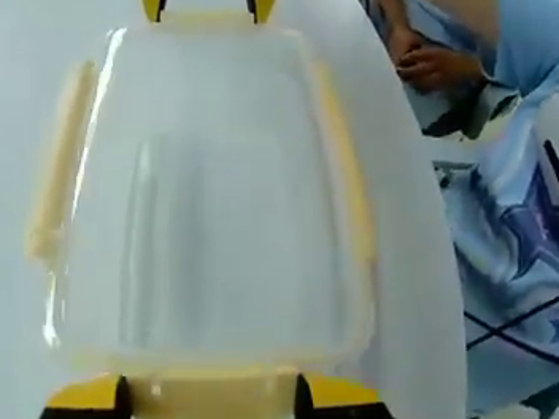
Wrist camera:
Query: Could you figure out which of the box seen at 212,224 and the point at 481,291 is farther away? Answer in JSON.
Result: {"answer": "point at 481,291"}
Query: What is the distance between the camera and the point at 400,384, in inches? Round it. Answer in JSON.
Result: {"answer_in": 8}
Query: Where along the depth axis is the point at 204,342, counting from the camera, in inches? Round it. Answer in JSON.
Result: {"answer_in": 7}
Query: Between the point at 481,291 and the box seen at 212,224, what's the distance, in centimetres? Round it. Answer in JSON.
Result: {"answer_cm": 31}
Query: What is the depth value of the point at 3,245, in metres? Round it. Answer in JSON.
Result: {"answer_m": 0.21}
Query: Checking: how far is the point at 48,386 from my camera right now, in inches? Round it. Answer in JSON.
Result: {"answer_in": 7}
